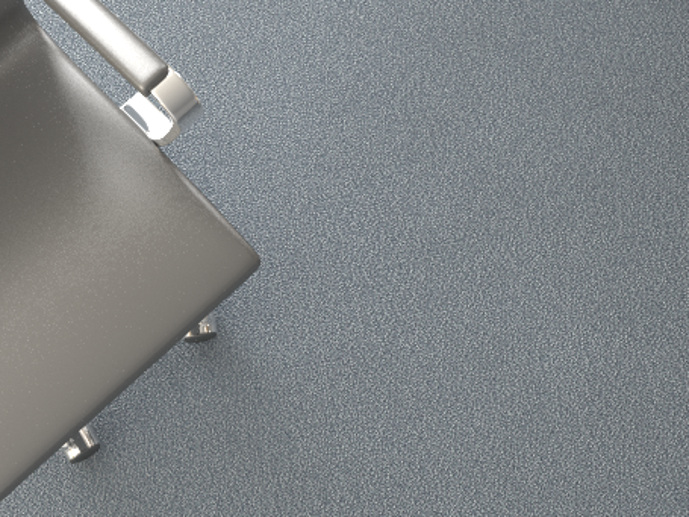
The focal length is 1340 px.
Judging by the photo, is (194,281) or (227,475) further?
(227,475)

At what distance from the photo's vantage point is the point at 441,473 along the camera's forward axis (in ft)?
7.45

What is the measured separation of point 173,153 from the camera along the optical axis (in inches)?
95.2

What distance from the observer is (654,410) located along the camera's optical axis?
2288mm

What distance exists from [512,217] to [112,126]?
81cm

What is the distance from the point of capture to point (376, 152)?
2.41 metres

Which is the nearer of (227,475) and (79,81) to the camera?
(79,81)

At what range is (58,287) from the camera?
180cm

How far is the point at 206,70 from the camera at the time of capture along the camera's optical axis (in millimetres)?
2457

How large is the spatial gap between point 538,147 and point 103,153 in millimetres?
877

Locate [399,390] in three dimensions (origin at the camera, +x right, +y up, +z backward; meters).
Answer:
(0.09, -0.22, -2.30)

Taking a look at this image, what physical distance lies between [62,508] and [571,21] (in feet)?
4.09

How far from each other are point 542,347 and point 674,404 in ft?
0.77

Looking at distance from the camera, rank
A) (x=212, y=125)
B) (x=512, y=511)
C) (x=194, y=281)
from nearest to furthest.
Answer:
(x=194, y=281), (x=512, y=511), (x=212, y=125)

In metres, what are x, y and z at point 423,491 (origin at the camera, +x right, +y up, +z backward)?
(0.13, -0.38, -2.26)

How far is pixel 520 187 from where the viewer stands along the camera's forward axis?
2.39 meters

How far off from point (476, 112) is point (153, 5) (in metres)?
0.64

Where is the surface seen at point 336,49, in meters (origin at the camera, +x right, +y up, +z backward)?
(-0.01, 0.39, -2.46)

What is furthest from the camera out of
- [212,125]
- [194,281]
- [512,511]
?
[212,125]

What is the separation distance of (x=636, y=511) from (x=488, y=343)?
360 mm

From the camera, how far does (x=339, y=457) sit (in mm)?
2279

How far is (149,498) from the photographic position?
2.27 meters

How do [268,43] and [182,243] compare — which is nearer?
[182,243]
